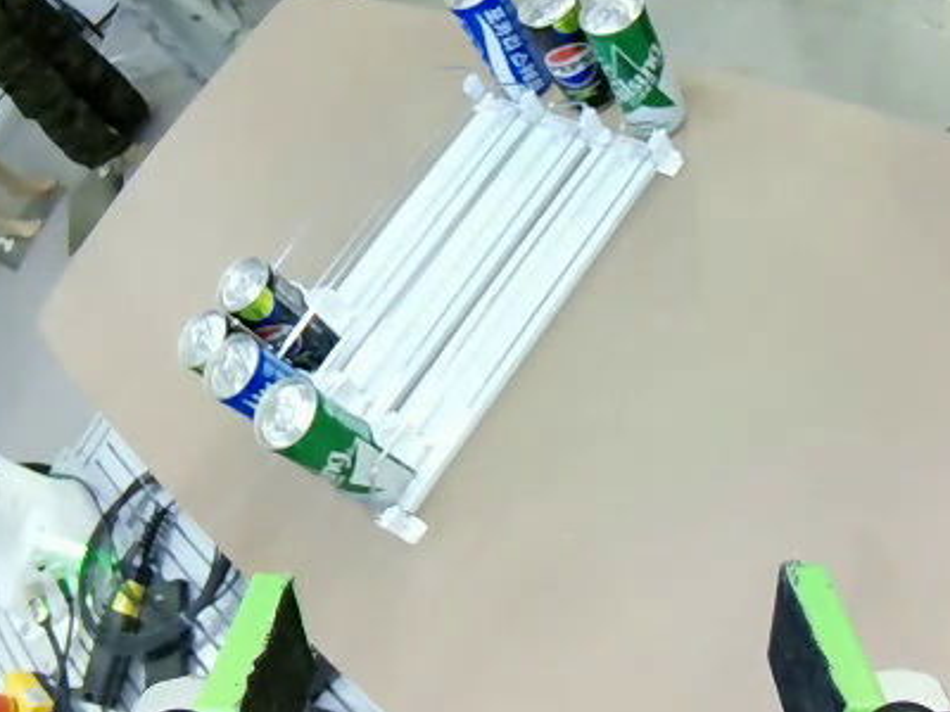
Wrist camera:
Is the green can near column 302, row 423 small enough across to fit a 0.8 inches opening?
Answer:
Nope.
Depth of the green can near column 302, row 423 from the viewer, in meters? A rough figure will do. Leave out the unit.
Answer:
0.55
